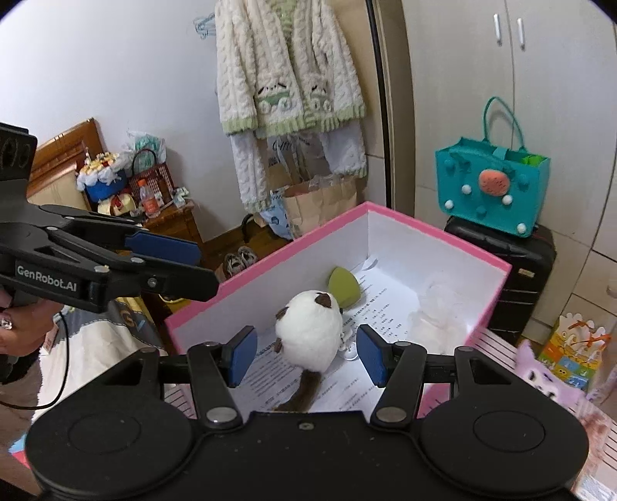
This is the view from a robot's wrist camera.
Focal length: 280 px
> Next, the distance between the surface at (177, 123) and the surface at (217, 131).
My estimate is 23.5 centimetres.
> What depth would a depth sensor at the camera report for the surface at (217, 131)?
139.5 centimetres or so.
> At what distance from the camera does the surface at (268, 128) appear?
About 92.6 centimetres.
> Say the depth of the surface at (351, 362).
It's about 31.3 centimetres away.
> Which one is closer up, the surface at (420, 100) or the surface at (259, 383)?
The surface at (259, 383) is nearer the lens.
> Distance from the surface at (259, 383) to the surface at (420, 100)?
94.4 centimetres
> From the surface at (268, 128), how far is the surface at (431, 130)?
They're about 56.4 centimetres apart.
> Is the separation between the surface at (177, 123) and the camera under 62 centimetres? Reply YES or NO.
NO.
